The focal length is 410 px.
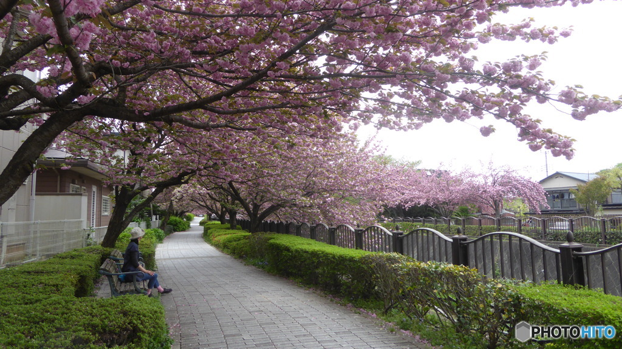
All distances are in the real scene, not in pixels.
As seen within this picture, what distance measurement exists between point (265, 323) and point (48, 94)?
170 inches

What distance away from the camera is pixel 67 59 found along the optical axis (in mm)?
5723

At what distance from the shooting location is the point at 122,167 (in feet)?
35.6

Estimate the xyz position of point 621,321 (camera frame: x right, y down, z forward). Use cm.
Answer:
(231, 110, 306)

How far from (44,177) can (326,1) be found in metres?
15.6

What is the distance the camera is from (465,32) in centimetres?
530

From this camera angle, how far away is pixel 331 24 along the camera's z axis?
4.79 m

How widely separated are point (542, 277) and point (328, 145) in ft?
28.9

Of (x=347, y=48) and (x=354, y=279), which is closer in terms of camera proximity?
(x=347, y=48)

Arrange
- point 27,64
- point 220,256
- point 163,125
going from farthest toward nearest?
point 220,256 → point 163,125 → point 27,64

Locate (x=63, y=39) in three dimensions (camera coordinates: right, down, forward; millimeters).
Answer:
(-2057, -1126, 3422)

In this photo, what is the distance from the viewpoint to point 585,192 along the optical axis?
117 feet

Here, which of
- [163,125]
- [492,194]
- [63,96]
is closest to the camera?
[63,96]

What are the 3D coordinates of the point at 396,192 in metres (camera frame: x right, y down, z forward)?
(4.66, 0.96, 22.50)

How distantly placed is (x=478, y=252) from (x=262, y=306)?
3.80 metres

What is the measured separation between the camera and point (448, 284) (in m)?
5.22

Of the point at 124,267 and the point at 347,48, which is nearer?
the point at 347,48

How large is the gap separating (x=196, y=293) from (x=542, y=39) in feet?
25.6

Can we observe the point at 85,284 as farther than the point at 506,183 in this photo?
No

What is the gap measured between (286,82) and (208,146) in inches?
118

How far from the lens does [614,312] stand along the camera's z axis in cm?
316

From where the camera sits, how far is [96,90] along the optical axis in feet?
23.0

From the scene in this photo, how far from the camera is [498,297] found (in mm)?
4332
